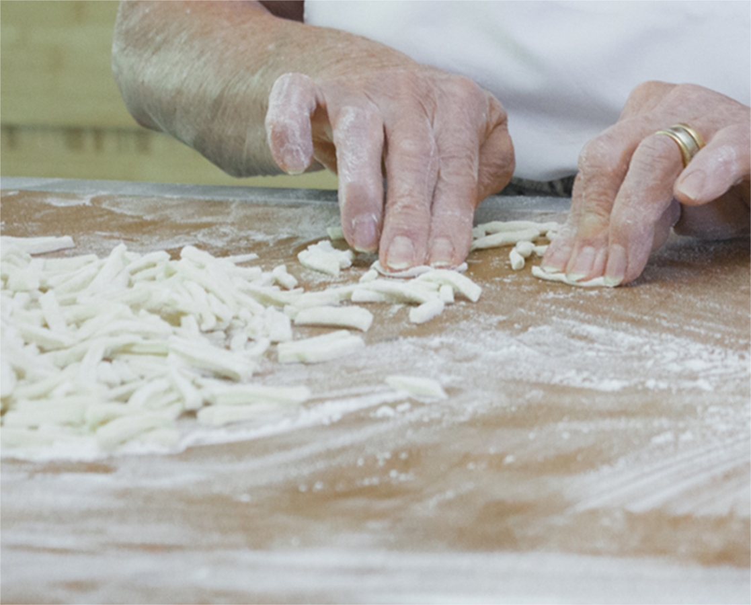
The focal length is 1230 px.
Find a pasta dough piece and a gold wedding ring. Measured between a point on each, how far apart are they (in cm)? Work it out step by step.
Pasta dough piece: pixel (411, 270), depth ~ 51.6 cm
Gold wedding ring: pixel (685, 140), depth ~ 52.0 cm
Gap in the image plane ~ 12.9 cm
Depth gap = 52.0 - 51.6 = 0.4 cm
Total distance = sqrt(gap in the image plane**2 + depth gap**2) = sqrt(12.9**2 + 0.4**2) = 12.9 cm
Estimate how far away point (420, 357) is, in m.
0.430
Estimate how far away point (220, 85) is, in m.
0.686
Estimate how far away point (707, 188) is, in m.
0.499
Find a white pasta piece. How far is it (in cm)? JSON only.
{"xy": [253, 394], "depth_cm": 39.4}
